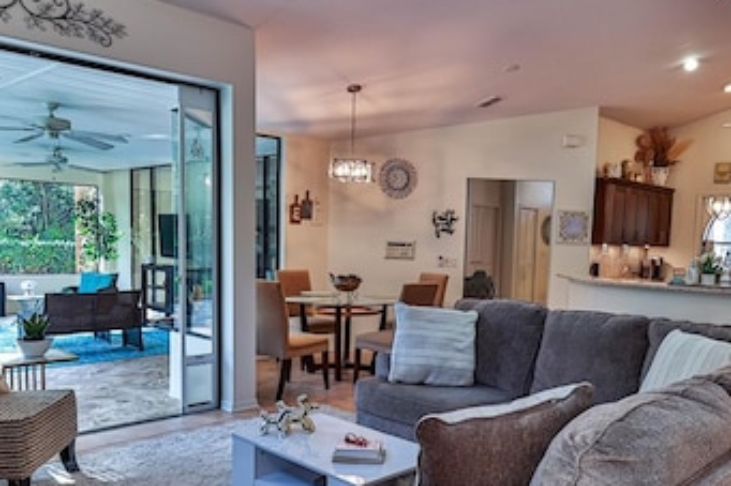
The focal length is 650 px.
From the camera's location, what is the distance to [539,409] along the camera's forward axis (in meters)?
1.65

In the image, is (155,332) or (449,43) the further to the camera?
(155,332)

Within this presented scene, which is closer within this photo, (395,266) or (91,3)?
(91,3)

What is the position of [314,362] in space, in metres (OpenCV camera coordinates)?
(-0.48, 1.18, 6.36)

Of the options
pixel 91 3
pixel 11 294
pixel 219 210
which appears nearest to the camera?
pixel 91 3

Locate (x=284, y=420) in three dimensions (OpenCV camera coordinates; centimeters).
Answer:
(-37, 84, 307)

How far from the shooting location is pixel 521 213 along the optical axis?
9.16 metres

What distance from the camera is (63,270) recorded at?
36.3ft

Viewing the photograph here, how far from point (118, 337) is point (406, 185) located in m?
4.03

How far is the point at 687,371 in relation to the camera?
278 cm

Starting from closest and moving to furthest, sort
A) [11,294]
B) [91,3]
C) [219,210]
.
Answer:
[91,3] → [219,210] → [11,294]

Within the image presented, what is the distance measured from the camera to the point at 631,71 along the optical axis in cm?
609

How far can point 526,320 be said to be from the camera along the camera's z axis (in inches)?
150

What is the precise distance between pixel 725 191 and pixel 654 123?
1245mm

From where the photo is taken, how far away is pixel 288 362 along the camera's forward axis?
5.47 metres

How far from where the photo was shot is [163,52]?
4476 millimetres

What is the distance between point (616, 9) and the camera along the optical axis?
16.0 feet

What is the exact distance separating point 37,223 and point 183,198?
23.1ft

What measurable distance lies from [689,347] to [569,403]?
1.54 metres

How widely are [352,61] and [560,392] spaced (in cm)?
433

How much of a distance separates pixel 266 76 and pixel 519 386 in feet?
12.2

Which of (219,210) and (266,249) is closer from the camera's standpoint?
(219,210)

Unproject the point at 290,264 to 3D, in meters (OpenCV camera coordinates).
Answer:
(-0.88, 0.29, 8.15)
